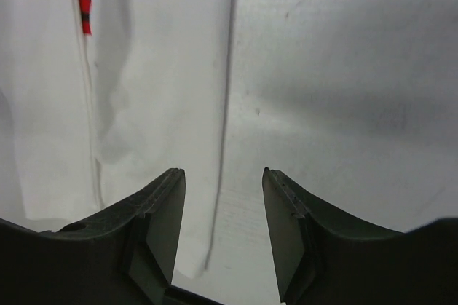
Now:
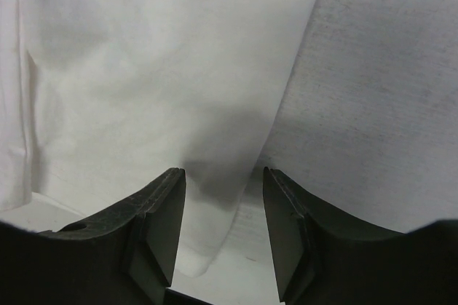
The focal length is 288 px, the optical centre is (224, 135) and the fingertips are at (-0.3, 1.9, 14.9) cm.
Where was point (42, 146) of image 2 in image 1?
[105, 203]
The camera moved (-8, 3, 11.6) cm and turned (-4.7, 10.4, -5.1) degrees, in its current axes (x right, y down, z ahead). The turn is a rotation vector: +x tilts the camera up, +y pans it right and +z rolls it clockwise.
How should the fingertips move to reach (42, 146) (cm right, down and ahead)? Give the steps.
In image 1: (105, 203)
Lens distortion: small, but the shift is too small to rely on once the turn is undone
Estimated depth ≈ 17.5 cm
Right of the camera = (x - centre x) · depth / focal length = (42 - 224) · 17.5 / 288 = -11.1 cm
Down from the camera = (y - centre y) · depth / focal length = (146 - 135) · 17.5 / 288 = 0.7 cm
Offset = (right, down, depth) - fingertips = (-11.1, 0.7, 17.5) - (-0.3, 1.9, 14.9) = (-10.8, -1.2, 2.6) cm
If I closed now, would that point be between the fingertips? no
